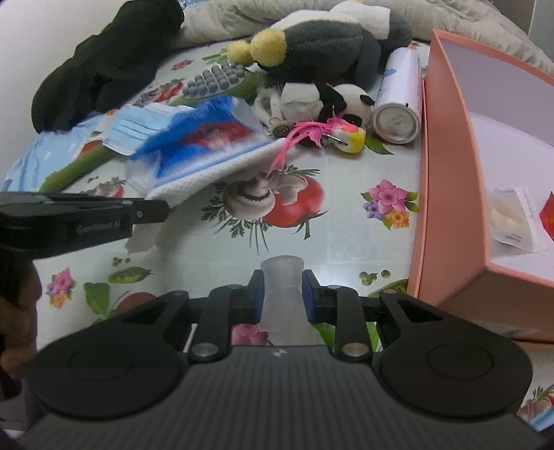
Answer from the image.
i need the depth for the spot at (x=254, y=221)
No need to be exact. 10 in.
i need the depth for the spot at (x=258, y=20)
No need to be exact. 19 in.
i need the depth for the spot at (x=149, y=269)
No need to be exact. 9 in.
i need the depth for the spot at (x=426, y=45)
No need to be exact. 16 in.
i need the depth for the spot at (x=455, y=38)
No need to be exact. 9 in.
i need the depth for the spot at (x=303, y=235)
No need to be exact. 9 in.
